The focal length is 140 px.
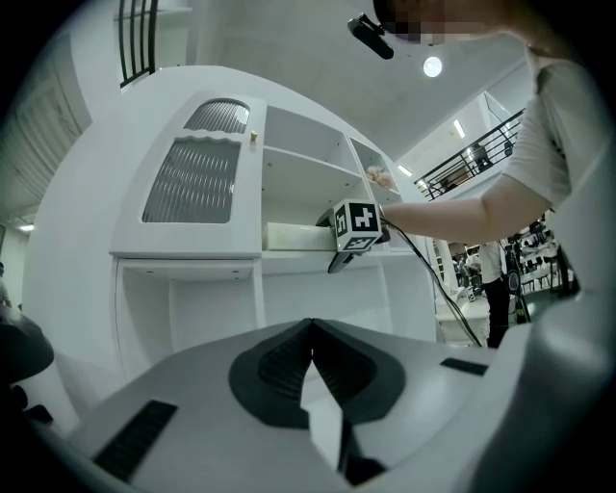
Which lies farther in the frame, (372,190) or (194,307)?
(372,190)

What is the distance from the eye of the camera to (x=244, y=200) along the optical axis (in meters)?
0.27

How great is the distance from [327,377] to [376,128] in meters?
5.40

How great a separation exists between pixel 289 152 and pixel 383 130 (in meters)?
5.10

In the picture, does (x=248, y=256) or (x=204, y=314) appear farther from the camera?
(x=204, y=314)

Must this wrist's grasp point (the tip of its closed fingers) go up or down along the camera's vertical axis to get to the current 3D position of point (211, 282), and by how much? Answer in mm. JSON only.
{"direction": "down", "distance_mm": 54}

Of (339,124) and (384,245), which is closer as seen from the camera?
(384,245)

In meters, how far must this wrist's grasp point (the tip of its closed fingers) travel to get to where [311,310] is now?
0.43

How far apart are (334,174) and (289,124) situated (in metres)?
0.33

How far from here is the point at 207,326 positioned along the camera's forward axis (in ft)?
1.12

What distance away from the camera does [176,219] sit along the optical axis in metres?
0.20

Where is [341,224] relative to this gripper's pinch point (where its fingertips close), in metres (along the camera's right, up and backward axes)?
(0.055, 0.096, -0.165)

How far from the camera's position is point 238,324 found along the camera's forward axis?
382 mm

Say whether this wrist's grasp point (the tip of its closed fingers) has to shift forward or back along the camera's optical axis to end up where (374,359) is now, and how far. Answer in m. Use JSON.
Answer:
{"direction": "back", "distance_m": 0.056}

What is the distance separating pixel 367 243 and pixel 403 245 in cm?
46.1

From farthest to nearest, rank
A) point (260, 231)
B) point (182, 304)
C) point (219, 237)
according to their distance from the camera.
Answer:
point (182, 304) > point (260, 231) > point (219, 237)

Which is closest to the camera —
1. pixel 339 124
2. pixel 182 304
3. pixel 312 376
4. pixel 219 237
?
pixel 219 237

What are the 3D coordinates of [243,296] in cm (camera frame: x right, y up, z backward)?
(-20.0, -15.2, -41.5)

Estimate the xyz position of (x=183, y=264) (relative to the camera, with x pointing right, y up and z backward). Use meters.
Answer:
(-0.210, -0.029, -0.199)

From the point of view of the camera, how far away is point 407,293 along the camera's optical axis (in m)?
0.60

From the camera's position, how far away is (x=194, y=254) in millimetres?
202

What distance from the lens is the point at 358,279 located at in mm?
640

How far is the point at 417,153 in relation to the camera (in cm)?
390.8

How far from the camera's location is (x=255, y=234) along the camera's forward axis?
257 millimetres

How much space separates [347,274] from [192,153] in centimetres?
66.9

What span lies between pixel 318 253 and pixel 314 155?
62.2cm

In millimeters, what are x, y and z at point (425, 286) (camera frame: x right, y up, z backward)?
(515, -175, -528)
